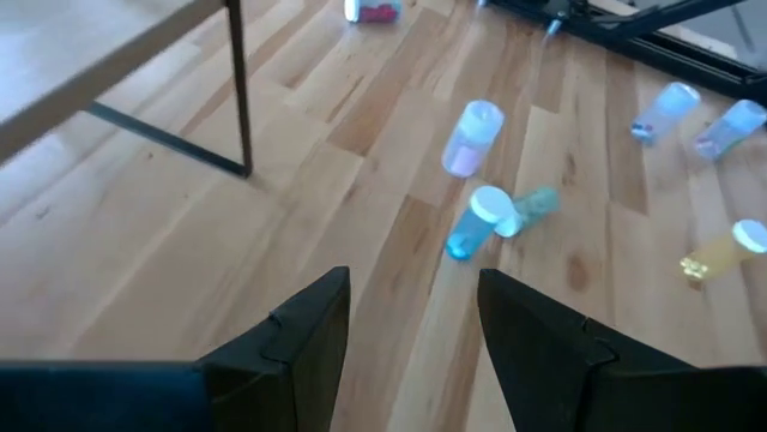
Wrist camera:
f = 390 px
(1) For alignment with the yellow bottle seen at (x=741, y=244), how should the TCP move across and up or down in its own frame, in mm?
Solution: right 260 millimetres, down 62 millimetres
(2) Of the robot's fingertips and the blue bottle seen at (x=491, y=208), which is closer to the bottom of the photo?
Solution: the robot's fingertips
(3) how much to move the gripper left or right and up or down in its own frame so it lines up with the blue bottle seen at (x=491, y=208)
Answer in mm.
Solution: right 58 millimetres, down 23 millimetres
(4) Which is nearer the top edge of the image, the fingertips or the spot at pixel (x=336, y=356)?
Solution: the fingertips
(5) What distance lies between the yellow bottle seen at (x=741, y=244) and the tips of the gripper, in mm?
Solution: 318 millimetres
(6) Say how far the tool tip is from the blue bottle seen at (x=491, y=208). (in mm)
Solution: 155 millimetres
